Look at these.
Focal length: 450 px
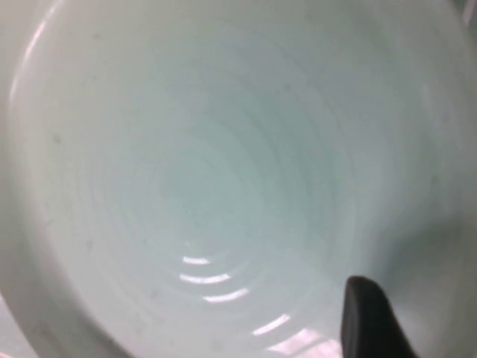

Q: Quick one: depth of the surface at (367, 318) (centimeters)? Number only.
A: 9
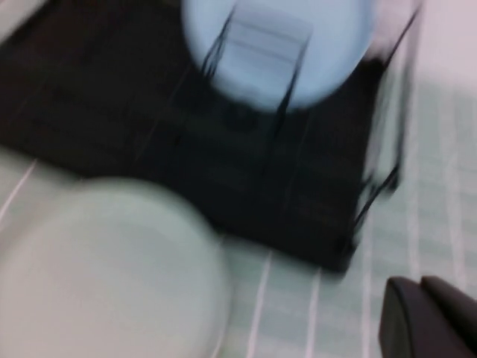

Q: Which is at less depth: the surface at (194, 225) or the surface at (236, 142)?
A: surface at (194, 225)
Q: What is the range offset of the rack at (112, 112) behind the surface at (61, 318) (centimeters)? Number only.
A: 14
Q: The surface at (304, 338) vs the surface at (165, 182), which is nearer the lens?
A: surface at (304, 338)
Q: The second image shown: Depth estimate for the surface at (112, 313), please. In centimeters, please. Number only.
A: 36
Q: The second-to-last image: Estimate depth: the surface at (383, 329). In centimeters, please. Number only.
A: 9
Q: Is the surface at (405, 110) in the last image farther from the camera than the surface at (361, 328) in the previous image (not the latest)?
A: yes
